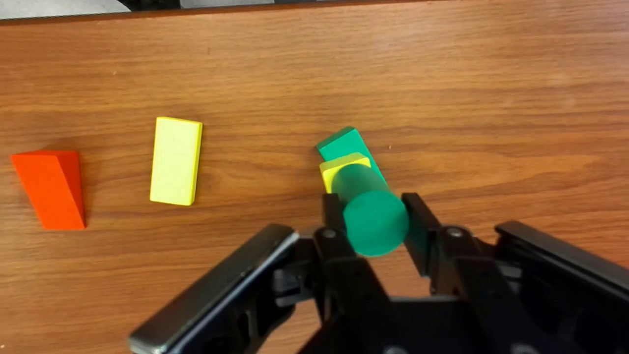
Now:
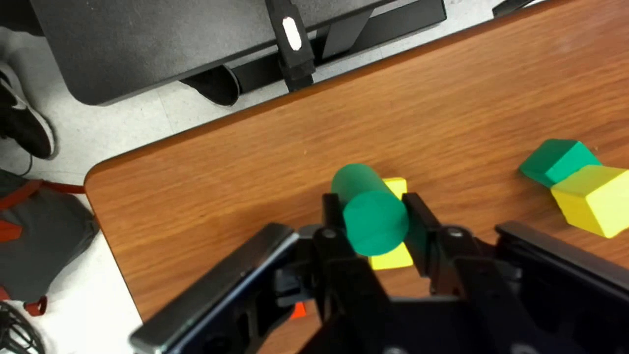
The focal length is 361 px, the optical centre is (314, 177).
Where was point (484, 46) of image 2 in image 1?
[307, 21]
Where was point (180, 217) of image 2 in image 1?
out of view
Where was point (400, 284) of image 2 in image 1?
[184, 227]
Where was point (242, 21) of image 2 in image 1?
out of view
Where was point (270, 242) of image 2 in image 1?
on the gripper
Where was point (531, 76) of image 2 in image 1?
[346, 62]
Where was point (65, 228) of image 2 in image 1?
out of view
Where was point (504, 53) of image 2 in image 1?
[325, 33]
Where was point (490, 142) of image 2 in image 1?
[295, 114]
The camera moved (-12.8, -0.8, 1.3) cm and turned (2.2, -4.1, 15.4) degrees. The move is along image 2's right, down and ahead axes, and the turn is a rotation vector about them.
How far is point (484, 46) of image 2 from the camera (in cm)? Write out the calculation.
Same point in image 1: (307, 21)
Lens distortion: small
With the camera's turn undone = (307, 21) rotated by (-2.2, 4.1, -15.4) degrees = (294, 41)
Disparity in x = 294 - 484 = -190 px
Pixels from centre = 294 - 314 = -20 px
Depth = (focal length * move right - pixels from centre * move ahead) / disparity = (361 * (-12.8) - (-20) * 1.3) / (-190) = (-4620.8 - (-26)) / (-190) = -4594.8 / (-190) = 24.2 cm
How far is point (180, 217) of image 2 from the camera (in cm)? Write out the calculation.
Same point in image 1: out of view, so can't triangulate
Estimated depth: about 25.6 cm
